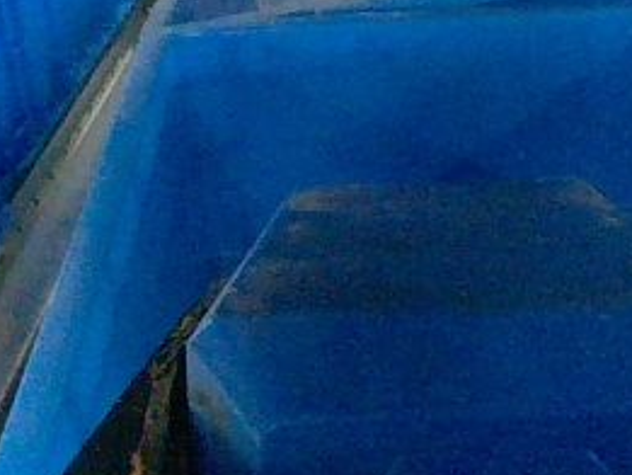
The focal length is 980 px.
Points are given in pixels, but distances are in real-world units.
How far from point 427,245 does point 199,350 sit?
0.03 meters

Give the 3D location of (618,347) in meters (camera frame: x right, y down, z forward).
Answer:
(0.023, 0.008, 0.075)

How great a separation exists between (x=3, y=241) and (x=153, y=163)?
233mm

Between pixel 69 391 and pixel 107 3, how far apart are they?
675 millimetres

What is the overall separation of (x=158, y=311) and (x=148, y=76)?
127 millimetres

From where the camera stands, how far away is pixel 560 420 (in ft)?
0.23

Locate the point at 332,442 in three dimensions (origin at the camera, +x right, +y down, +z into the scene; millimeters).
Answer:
(1, 14, 71)

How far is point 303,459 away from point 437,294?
0.02 metres

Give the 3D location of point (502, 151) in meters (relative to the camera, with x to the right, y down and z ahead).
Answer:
(0.116, -0.054, 0.598)

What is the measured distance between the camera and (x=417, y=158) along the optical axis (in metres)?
0.60

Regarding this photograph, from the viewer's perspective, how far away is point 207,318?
82 millimetres

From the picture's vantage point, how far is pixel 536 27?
55.0 cm

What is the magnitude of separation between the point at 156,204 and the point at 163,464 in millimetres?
433

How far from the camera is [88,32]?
0.90 m

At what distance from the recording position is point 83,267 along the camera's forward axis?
38.7 cm

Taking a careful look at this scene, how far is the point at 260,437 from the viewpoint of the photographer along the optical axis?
0.07 meters

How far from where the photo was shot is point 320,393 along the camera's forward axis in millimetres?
73

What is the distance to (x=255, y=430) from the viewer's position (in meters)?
0.07
